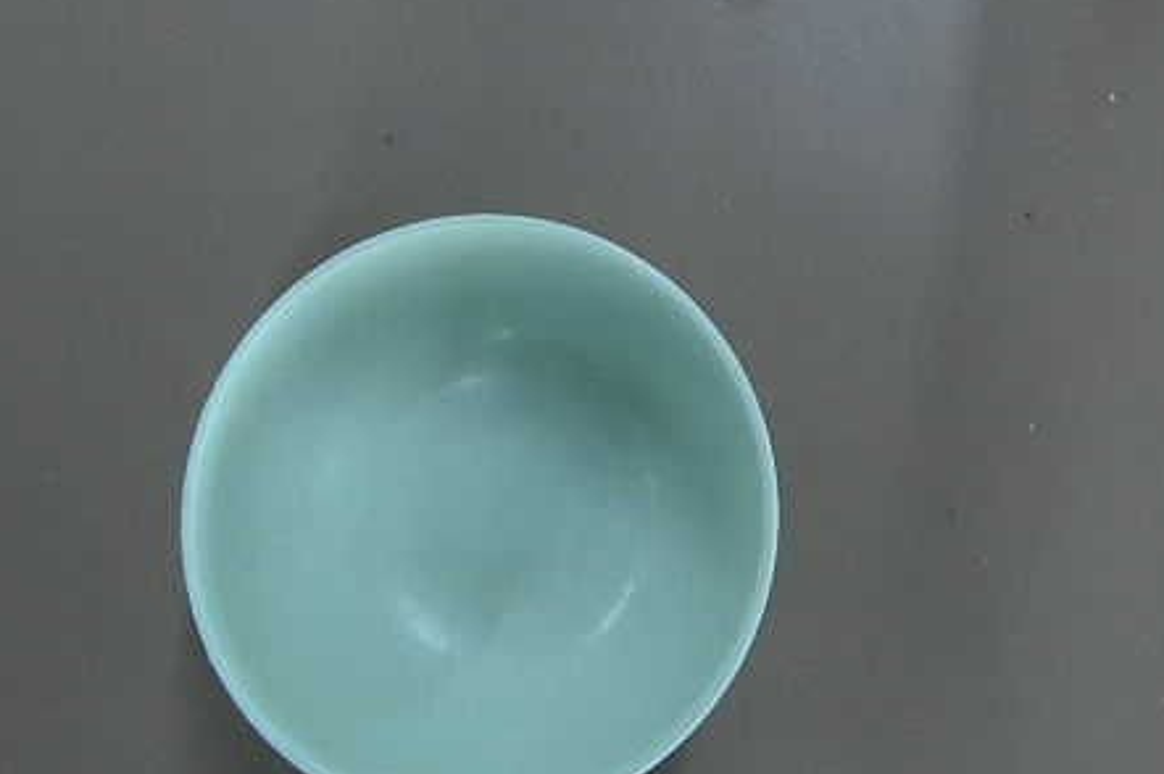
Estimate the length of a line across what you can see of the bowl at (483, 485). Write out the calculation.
Physical size ~ 13.4 cm
Edge pixels: (183, 521), (775, 521)
Size in the image = 775 - 183 = 592 px
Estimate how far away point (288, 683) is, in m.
0.28
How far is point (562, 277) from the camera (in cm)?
30.1
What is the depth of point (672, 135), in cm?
35.2
